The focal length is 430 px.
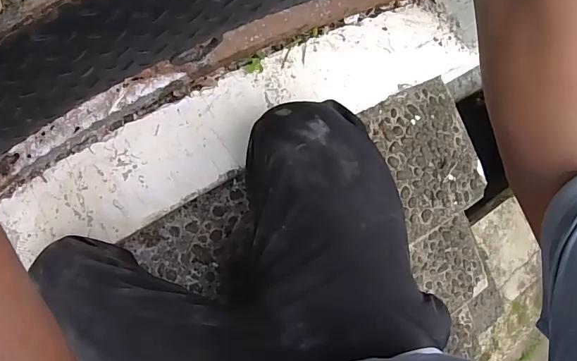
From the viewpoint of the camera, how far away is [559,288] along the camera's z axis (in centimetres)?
23.2

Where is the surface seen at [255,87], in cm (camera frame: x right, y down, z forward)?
(-4.7, -13.5, 61.3)

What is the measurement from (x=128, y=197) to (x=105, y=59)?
22.3cm

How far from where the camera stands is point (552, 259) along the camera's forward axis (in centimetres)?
24.1

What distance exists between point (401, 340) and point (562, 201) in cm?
31.6

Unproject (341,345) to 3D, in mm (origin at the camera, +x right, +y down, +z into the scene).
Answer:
(59, 184, 459)

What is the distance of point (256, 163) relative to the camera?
51.5 centimetres

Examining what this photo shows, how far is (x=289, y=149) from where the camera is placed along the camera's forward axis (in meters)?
0.486

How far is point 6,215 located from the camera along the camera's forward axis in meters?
0.500

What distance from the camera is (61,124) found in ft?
1.634

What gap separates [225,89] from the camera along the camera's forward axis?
603 millimetres

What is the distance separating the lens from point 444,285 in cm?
92.7

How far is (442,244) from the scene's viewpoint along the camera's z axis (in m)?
0.933

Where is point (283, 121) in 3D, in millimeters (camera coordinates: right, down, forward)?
(-5, -68, 501)
